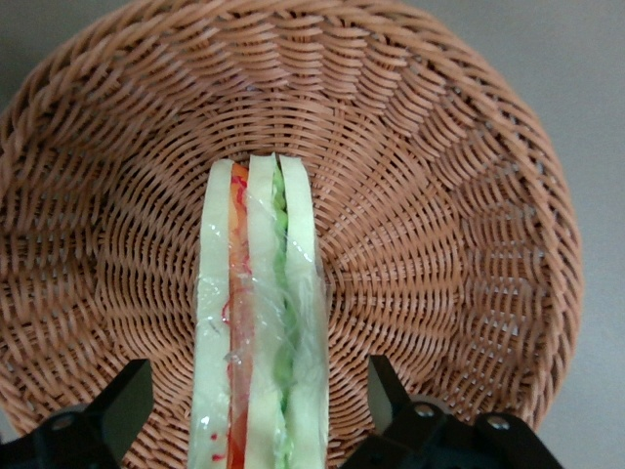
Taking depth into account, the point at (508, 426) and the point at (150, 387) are 0.127 metres apart.
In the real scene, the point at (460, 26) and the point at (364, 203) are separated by 0.108 metres, point to point.
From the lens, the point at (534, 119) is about 0.163 metres away.
